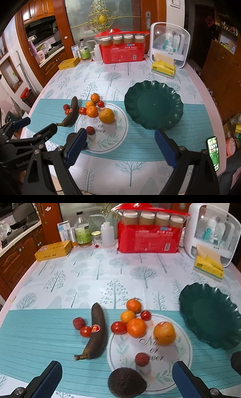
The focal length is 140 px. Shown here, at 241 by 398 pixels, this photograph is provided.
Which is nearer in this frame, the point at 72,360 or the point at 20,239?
the point at 72,360

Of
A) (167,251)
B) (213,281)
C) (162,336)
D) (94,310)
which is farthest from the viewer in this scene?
(167,251)

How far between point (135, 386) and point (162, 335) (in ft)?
0.39

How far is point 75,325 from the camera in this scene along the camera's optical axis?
12.32 inches

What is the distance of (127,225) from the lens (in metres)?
0.47

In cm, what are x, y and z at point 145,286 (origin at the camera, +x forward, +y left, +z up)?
(43.2, -7.9, 4.7)

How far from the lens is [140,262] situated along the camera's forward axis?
1.750 feet

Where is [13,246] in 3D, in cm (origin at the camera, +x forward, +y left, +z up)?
(109.0, 114.1, 66.6)

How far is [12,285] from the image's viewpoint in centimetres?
111.5

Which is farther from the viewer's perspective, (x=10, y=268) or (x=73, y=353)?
(x=10, y=268)

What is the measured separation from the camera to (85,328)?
0.999 feet

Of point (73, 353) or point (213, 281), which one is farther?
point (213, 281)

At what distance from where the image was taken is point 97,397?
0.710ft

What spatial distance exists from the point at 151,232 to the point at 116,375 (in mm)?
518

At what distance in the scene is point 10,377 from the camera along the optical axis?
0.747 feet

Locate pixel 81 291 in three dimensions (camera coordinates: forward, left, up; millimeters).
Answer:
(422, 121, 30)

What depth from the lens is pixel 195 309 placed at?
359mm

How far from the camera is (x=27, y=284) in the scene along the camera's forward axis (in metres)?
0.48

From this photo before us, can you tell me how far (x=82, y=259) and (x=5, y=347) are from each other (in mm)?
458

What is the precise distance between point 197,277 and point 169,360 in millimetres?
367

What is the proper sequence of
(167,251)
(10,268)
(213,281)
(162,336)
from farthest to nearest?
(10,268)
(167,251)
(213,281)
(162,336)

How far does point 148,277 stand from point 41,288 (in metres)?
0.39

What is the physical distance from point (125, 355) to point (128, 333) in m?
0.06
